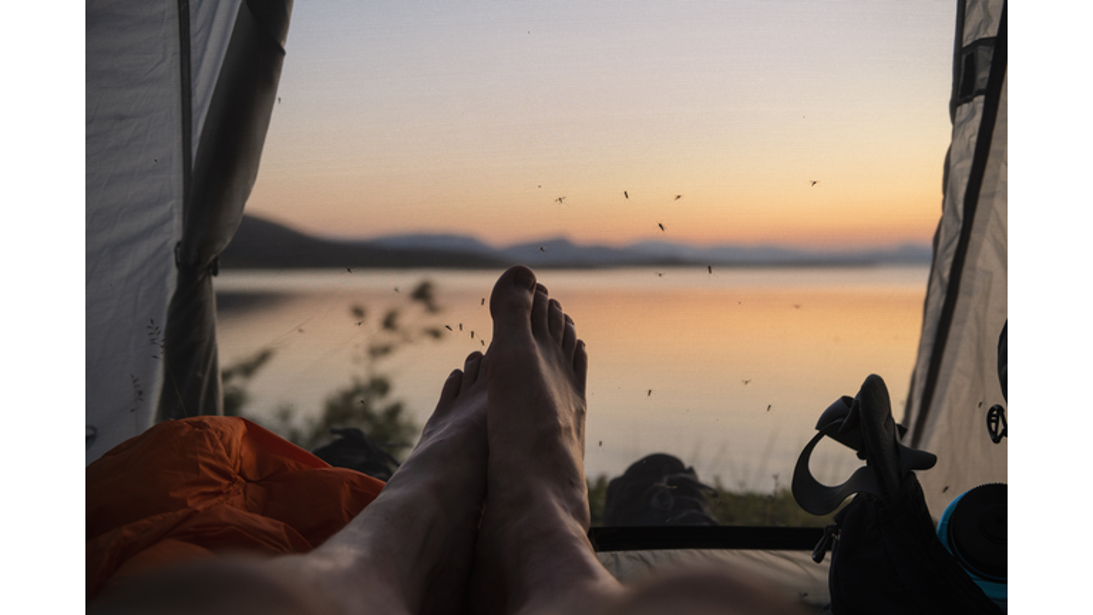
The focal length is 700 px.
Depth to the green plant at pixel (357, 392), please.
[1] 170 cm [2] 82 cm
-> 1
